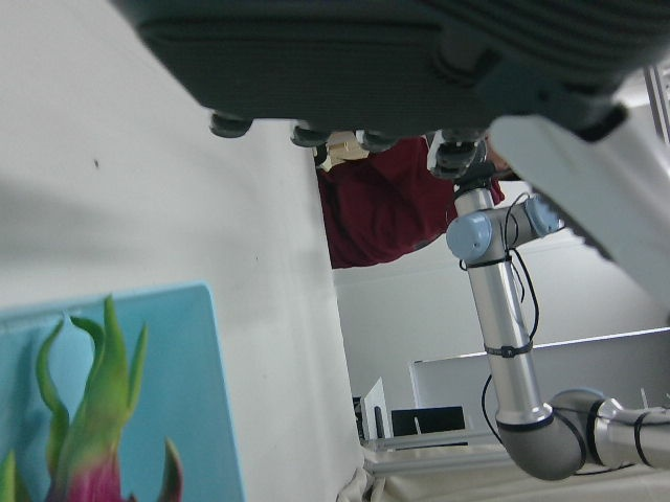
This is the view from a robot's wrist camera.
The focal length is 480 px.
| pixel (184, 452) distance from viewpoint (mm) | 370 |
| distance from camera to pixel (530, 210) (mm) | 834 |
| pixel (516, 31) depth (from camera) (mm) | 75 |
